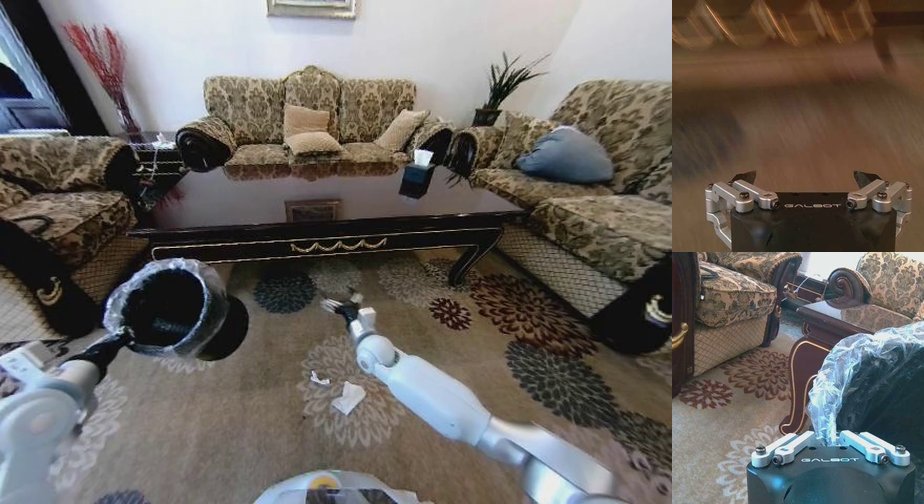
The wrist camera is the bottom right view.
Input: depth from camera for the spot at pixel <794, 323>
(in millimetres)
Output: 2285 mm.
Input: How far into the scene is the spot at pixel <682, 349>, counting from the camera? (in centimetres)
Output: 81.5 cm.
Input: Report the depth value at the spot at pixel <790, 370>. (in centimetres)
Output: 73.7 cm.
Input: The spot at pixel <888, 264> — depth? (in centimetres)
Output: 202.6 cm.
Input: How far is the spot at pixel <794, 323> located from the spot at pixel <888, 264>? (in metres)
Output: 1.114 m.
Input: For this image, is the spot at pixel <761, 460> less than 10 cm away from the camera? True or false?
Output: False.
